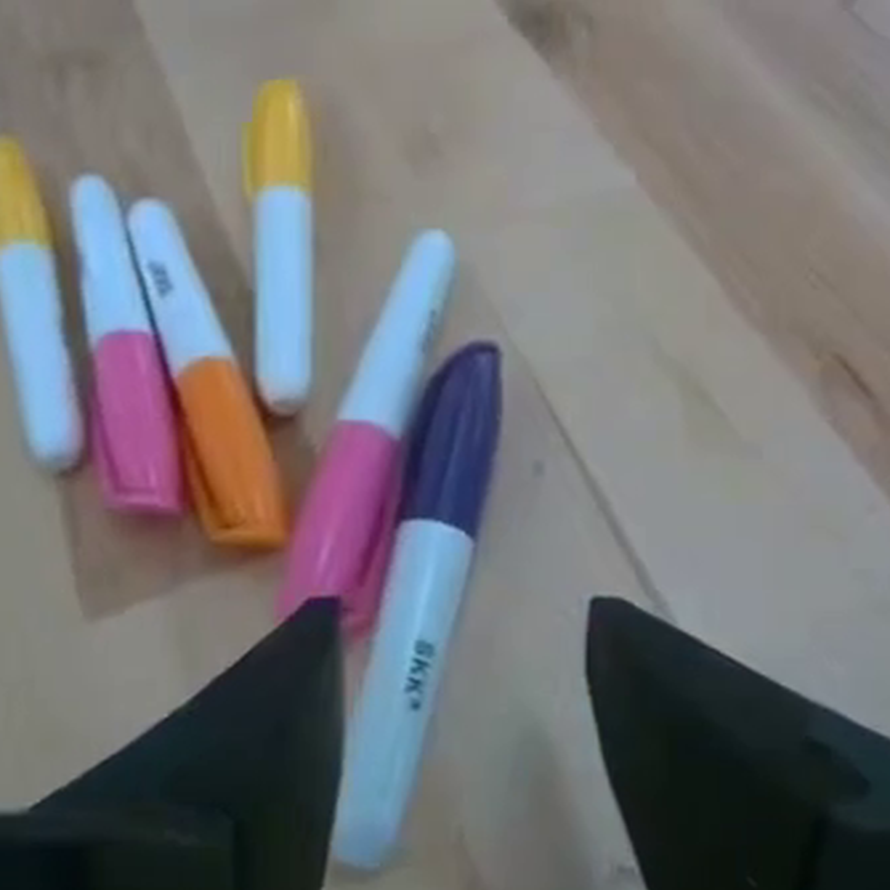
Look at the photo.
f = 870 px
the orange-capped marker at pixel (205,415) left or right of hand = left
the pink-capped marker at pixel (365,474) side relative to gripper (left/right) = left
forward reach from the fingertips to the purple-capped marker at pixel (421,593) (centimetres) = 2
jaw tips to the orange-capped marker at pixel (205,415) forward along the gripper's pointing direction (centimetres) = 5
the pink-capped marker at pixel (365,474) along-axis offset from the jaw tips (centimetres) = 4
